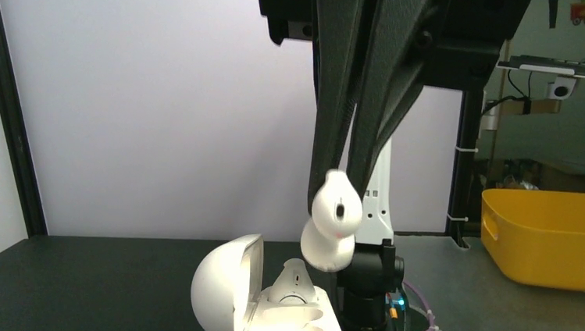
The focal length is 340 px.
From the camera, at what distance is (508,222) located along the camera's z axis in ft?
1.93

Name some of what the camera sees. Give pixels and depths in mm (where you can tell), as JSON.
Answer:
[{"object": "charging case", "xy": [223, 298]}, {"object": "yellow bin", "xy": [559, 240], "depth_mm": 544}]

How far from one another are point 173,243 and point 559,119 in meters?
2.85

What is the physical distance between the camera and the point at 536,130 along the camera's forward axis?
2.50 metres

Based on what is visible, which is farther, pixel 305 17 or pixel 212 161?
pixel 212 161

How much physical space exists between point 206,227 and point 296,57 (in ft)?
1.47

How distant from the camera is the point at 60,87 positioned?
756mm

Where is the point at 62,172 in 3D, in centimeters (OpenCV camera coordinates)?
(-55.4, 1.8, 80.9)

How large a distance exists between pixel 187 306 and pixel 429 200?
1.833 feet

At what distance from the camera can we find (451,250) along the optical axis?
2.380 ft

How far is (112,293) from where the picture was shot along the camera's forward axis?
59.0 cm

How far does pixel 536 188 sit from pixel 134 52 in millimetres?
2967

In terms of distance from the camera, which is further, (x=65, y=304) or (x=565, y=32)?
(x=565, y=32)

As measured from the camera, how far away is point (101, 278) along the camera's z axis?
0.64 m

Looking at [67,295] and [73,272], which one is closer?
[67,295]

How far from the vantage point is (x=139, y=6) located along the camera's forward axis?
27.71 inches

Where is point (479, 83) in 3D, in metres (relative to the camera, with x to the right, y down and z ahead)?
(0.075, -0.033, 0.136)

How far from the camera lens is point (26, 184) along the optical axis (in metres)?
0.80
